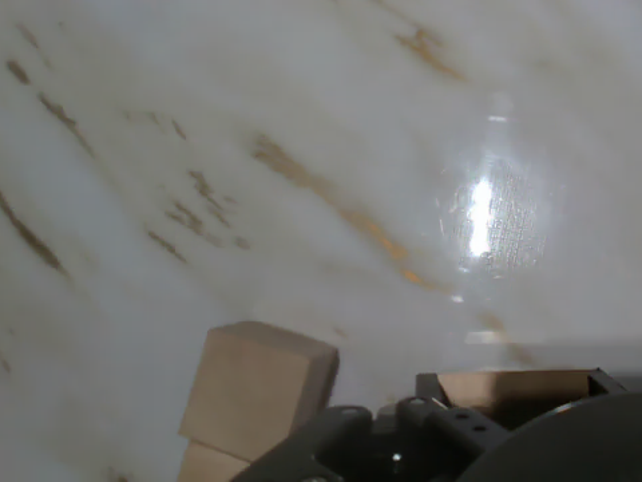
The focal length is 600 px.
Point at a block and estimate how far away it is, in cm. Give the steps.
Pixel: (268, 368)
Opposite edges: (239, 456), (279, 328)
Apparent size = √((279 − 239)² + (456 − 328)²) = 134 px
True size ≈ 6.1 cm
Depth = focal length × true size / apparent size = 600 × 6.1 / 134 = 27.3 cm
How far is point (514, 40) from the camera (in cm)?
31.0
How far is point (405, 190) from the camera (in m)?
0.31
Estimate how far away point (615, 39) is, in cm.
30.2
